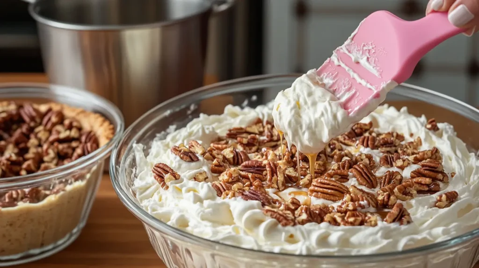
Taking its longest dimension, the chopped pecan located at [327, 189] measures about 0.032 meters.
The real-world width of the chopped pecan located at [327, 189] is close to 0.016 meters.
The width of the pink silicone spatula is 0.058 meters.
